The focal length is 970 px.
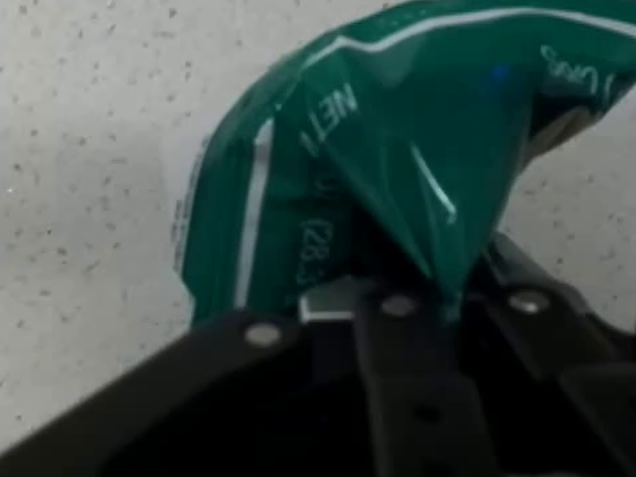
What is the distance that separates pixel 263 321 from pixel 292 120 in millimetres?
36

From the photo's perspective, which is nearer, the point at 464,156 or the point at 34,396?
the point at 464,156

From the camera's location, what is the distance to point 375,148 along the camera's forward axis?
0.458 feet

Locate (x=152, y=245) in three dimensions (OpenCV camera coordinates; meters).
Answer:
(-0.055, 0.002, 0.322)

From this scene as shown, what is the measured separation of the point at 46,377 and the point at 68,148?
8.2 centimetres

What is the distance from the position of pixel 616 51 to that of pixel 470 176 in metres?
0.030

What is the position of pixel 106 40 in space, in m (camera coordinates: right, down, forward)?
(-0.066, -0.061, 0.294)

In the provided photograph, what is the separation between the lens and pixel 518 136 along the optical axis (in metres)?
0.143

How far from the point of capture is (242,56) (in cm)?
30.5

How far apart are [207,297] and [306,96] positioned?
0.040 meters

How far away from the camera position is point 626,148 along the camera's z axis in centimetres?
34.8

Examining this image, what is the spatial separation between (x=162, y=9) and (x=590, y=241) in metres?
0.174

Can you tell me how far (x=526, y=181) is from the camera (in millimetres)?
344

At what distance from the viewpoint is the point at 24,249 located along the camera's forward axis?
1.028 ft

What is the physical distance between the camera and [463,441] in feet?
0.311

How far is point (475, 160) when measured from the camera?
14.0 centimetres

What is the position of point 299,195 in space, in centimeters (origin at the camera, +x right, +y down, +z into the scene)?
(-0.3, -0.7, 15.0)

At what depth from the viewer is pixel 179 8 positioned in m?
0.295
